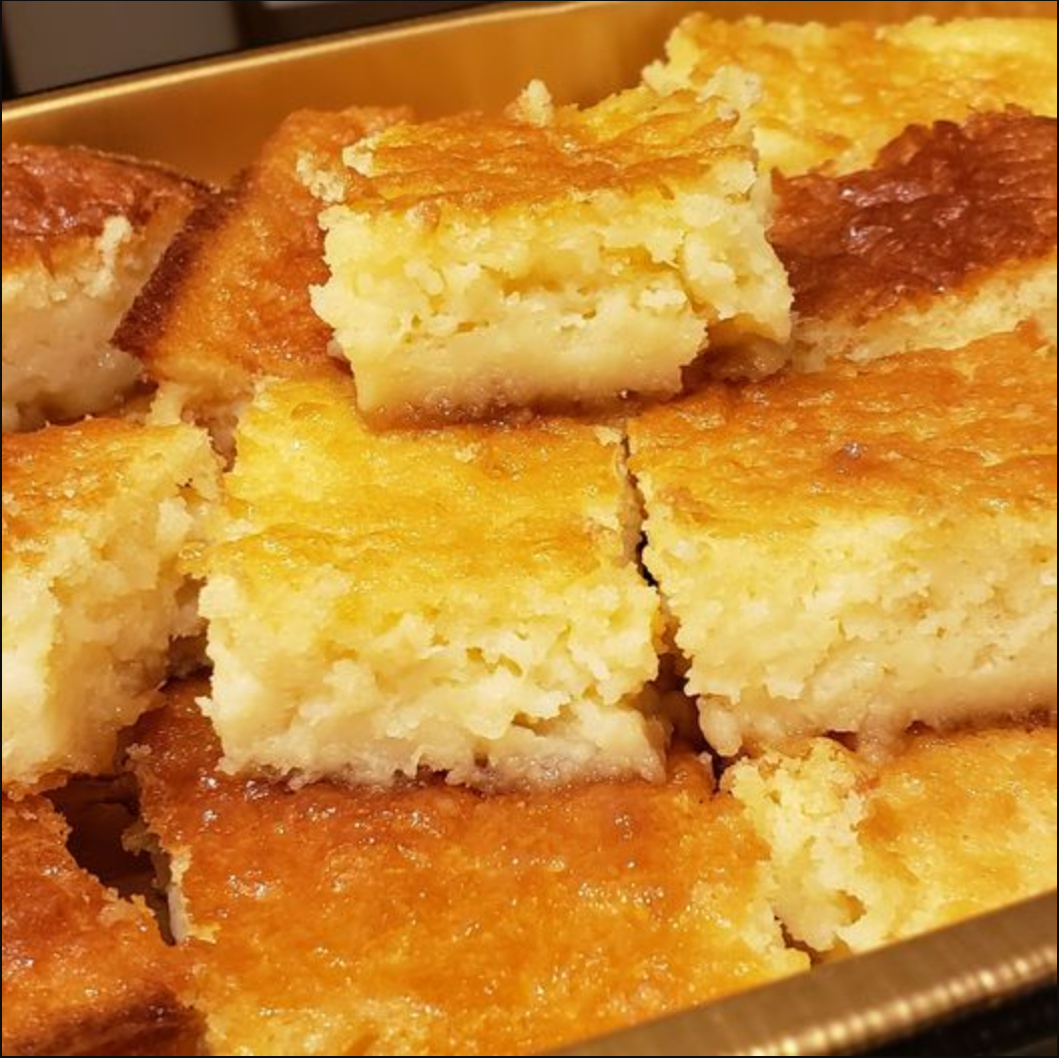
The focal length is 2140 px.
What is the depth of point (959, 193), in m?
0.31
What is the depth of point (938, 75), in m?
0.36
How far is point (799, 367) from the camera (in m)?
0.29
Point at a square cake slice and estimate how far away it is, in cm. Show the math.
Position in the image: (548, 252)
Endpoints: (315, 295), (763, 214)
Apparent size = √((763 − 315)² + (295 − 214)²) = 455 px
Physical size ≈ 6.0 cm
Distance = focal length × physical size ÷ apparent size = 2140 × 6.0 ÷ 455 = 28.2 cm
